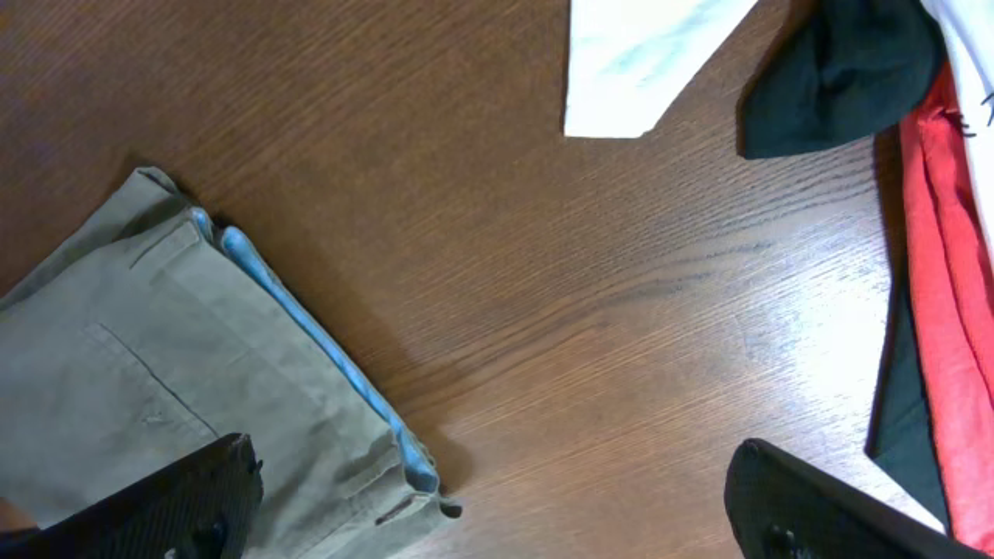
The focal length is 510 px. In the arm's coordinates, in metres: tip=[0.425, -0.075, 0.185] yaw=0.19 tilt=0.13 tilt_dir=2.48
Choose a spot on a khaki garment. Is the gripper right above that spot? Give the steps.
Khaki garment: pixel (160, 359)
Where the gripper would land: (525, 227)
Error right in the image ≈ -0.231 m
Error up in the image ≈ -0.092 m
Image right, in the arm's axes = (cos(yaw), sin(yaw)) = (cos(0.19), sin(0.19)) = (0.982, 0.189)
Image up, in the arm's axes = (-sin(yaw), cos(yaw)) = (-0.189, 0.982)
Move = error right × image right + error up × image up = -0.231 × (0.982, 0.189) + (-0.092) × (-0.189, 0.982) = (-0.209, -0.134) m
Goal = tip + move = (0.425, -0.075) + (-0.209, -0.134) = (0.216, -0.209) m
Distance to move = √((-0.209)² + (-0.134)²) = 0.248 m
Lined up (within 0.02 m)? 0.248 ≥ 0.02, so no
